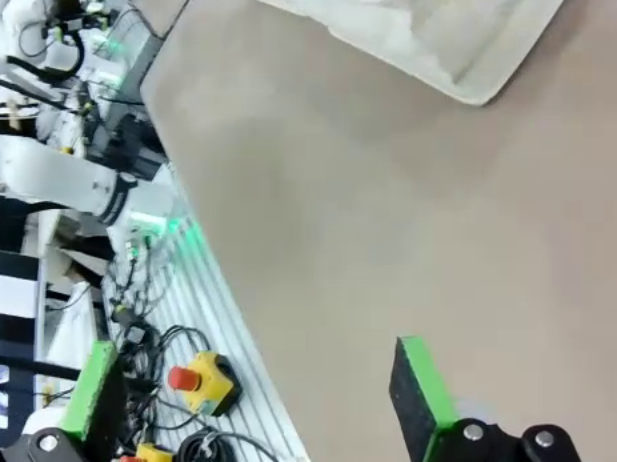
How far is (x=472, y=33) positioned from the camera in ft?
1.11

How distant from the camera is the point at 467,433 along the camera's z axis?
0.09 m

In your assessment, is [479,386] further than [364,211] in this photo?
No

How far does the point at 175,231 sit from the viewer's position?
103.6cm

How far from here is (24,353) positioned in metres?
1.12

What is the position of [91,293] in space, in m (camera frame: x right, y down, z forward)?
(-0.628, 0.184, 1.290)

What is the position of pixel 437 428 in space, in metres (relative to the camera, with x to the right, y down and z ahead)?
(0.029, 0.043, 0.098)

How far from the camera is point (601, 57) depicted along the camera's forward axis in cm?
30.2

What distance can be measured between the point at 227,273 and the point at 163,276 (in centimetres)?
49.5

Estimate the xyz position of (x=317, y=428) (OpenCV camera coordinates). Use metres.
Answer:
(0.011, 0.174, 0.402)

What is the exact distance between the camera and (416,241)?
0.39 meters

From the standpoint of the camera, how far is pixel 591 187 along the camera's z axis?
0.29 m

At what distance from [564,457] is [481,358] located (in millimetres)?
247

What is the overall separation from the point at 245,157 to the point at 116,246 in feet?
2.07

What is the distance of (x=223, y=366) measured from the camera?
2.449 ft

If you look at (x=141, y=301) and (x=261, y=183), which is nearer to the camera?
(x=261, y=183)

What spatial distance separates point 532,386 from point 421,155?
0.717 ft

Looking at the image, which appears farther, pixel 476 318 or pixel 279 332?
pixel 279 332

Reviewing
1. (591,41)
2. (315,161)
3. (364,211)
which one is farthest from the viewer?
(315,161)

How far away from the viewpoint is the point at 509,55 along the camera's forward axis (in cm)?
35.5

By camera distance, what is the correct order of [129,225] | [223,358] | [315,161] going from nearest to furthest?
[315,161], [223,358], [129,225]

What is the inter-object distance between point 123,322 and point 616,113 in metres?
1.04

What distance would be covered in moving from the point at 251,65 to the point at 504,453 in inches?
27.46
